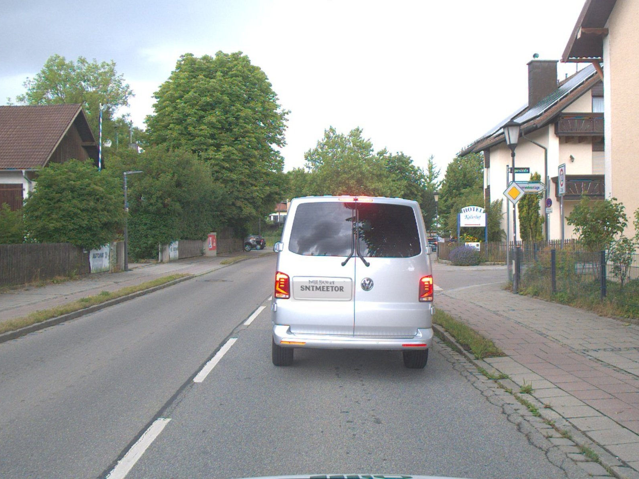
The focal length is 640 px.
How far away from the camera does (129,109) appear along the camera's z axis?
44.2 m

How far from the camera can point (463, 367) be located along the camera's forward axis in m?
7.66

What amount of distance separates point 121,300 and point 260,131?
33.3m

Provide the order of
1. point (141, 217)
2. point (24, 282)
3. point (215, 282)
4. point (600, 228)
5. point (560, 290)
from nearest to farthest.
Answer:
point (600, 228), point (560, 290), point (24, 282), point (215, 282), point (141, 217)

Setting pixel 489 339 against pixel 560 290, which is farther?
pixel 560 290

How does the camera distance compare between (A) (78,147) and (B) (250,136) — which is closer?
(A) (78,147)

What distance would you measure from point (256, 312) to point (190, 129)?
107ft

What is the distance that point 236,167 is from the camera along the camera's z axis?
45261 millimetres

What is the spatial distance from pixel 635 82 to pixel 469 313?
8009 mm

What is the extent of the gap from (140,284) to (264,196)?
27.9 meters

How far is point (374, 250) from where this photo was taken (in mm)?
6962

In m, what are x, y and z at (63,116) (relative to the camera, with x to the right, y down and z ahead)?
(-15.39, -7.03, 38.92)

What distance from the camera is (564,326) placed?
10.2 metres

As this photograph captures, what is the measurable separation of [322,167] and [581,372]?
73393mm

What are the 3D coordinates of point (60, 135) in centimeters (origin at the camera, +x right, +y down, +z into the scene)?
(-1477, -566, 3697)

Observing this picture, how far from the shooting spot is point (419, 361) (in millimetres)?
6999

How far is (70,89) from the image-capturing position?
42129mm

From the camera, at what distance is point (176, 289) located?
61.3 ft

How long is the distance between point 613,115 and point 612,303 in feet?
24.3

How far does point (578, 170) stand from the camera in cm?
3514

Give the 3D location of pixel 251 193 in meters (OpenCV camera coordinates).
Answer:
(-4.84, -3.08, 45.50)

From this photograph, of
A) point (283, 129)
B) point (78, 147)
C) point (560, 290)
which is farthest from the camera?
point (283, 129)

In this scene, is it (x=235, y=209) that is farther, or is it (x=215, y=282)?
(x=235, y=209)
